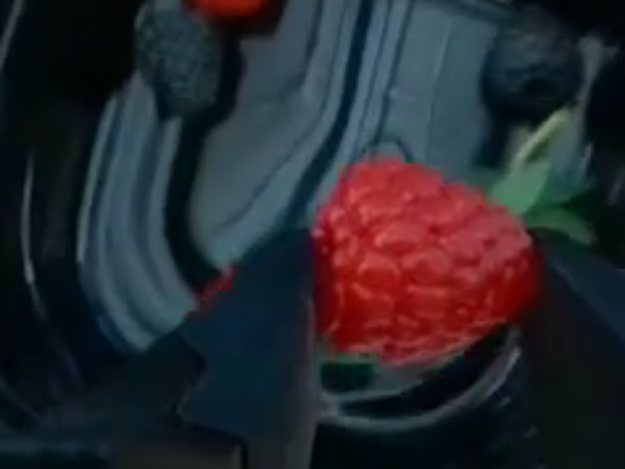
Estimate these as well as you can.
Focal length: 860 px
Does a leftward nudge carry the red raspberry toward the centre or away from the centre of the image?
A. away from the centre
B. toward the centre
B. toward the centre
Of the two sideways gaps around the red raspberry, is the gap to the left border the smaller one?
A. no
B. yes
A. no
